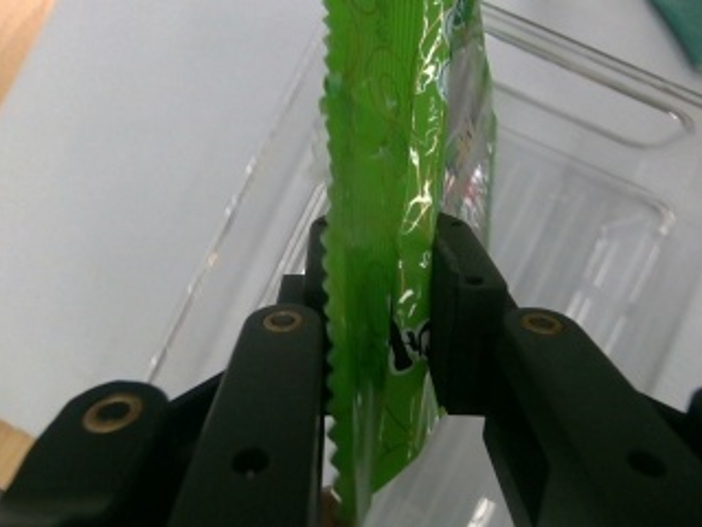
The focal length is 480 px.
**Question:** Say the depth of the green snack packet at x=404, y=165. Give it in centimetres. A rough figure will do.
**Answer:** 9 centimetres

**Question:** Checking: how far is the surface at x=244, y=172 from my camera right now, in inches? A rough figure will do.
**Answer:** 9 inches

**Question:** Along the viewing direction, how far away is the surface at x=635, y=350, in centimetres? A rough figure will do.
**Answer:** 20 centimetres

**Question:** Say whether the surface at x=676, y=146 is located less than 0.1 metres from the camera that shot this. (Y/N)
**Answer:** N

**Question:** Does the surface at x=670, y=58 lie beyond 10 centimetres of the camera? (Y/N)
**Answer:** Y

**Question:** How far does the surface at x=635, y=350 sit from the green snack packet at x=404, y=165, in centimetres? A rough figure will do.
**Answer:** 17 centimetres

